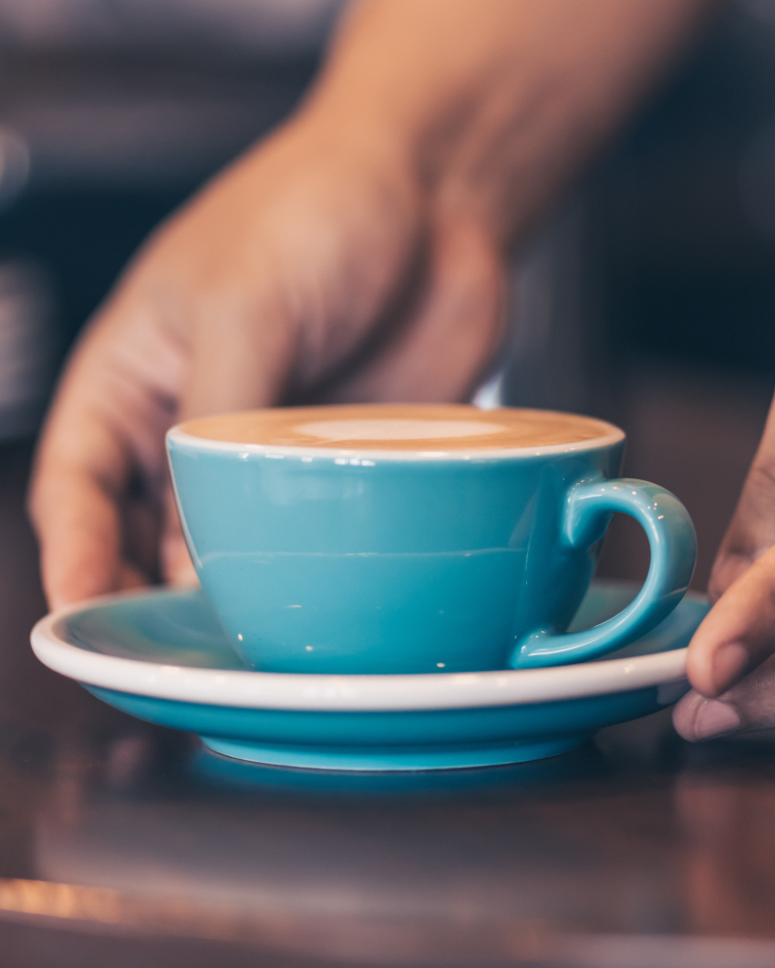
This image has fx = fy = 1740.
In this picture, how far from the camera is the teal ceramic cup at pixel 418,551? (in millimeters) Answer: The teal ceramic cup at pixel 418,551 is at a depth of 368 mm.
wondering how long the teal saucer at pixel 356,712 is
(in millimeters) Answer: At full length, the teal saucer at pixel 356,712 measures close to 130 mm.
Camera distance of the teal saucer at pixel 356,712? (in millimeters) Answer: The distance between the lens and the teal saucer at pixel 356,712 is 340 mm.
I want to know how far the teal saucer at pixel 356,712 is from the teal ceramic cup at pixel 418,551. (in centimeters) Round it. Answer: The straight-line distance between the teal saucer at pixel 356,712 and the teal ceramic cup at pixel 418,551 is 4 cm.
